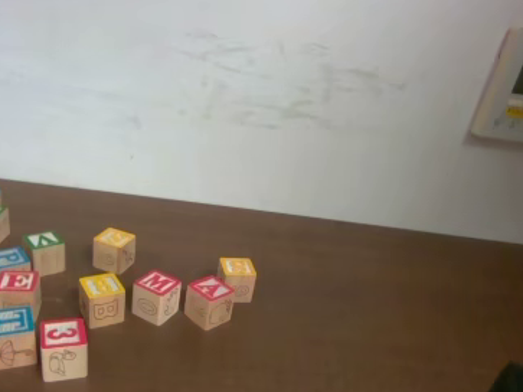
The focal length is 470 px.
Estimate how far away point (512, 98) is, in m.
0.56
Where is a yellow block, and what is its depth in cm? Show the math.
Location: (100, 286)
Endpoints: (84, 288), (118, 282)
Size in pixels = sqrt((118 - 84)^2 + (288 - 282)^2) = 35 px
True size ≈ 2.8 cm
Depth = focal length * true size / size in pixels = 470 * 2.8 / 35 = 37.6 cm
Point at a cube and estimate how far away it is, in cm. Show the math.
Location: (65, 345)
Endpoints: (62, 320), (65, 379)
Size in pixels = sqrt((65 - 62)^2 + (379 - 320)^2) = 59 px
True size ≈ 4.1 cm
Depth = focal length * true size / size in pixels = 470 * 4.1 / 59 = 32.7 cm
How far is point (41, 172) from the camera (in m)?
0.61
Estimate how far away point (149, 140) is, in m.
0.59
